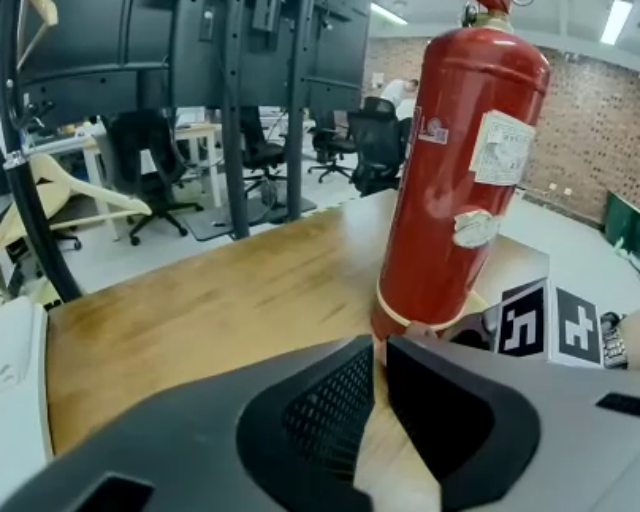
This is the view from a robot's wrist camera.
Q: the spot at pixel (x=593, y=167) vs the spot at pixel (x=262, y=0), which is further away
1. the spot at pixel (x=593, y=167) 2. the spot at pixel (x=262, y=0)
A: 1
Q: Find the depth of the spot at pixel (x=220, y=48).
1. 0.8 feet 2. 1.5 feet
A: 2
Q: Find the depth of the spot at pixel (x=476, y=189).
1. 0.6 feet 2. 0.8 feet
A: 1
